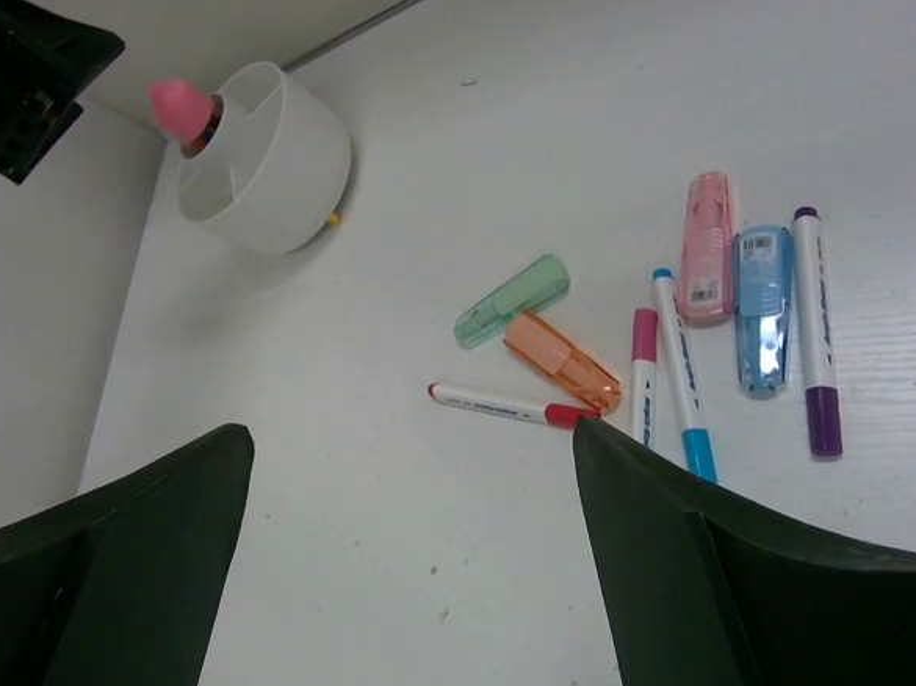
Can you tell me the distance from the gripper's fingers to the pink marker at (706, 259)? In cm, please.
23.9 cm
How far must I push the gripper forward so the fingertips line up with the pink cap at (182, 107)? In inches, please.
13.8 in
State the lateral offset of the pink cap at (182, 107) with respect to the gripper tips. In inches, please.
left: 7.0 in
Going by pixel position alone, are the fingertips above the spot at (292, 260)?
no
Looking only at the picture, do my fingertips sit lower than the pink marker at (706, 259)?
yes
